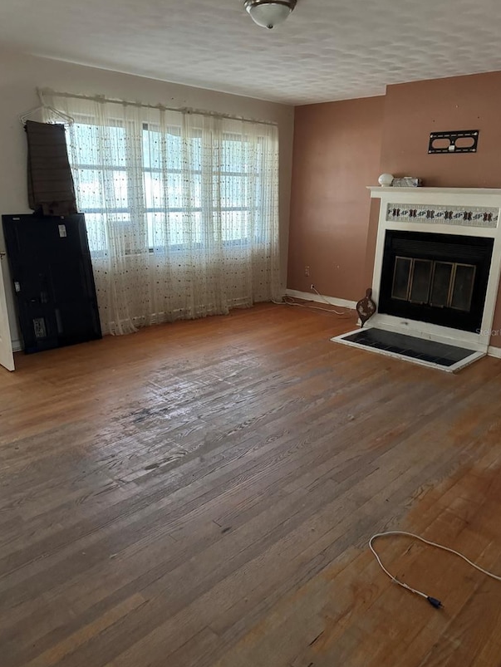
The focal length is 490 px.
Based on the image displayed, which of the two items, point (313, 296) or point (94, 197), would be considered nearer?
point (94, 197)

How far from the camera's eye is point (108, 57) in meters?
4.04

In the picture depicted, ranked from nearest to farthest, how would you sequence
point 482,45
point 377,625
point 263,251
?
point 377,625, point 482,45, point 263,251

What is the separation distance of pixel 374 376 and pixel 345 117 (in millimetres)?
3449

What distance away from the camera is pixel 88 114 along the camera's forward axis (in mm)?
4403

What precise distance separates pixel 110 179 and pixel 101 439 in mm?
2727

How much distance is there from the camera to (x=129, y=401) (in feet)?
11.3

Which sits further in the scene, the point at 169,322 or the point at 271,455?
the point at 169,322

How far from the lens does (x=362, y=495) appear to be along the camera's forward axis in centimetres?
246

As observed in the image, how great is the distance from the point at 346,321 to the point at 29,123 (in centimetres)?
370

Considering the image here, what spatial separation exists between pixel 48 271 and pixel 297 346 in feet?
7.80

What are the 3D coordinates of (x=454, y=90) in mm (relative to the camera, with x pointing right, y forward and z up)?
(1866, 4476, 2224)

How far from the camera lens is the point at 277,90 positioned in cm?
529

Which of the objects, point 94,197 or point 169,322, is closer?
point 94,197

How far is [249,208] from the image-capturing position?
19.6ft

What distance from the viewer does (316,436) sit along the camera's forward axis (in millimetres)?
3009

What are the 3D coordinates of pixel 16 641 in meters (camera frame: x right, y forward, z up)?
(-0.78, 1.65, -1.03)

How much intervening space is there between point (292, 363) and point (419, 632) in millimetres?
2672

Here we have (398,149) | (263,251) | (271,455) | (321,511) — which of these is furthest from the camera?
(263,251)

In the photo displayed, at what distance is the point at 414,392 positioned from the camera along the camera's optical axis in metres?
3.70

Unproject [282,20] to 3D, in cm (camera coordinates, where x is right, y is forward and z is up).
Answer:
(18, 276, 177)

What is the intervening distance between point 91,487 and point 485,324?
376cm

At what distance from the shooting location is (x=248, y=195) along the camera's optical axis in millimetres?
5924
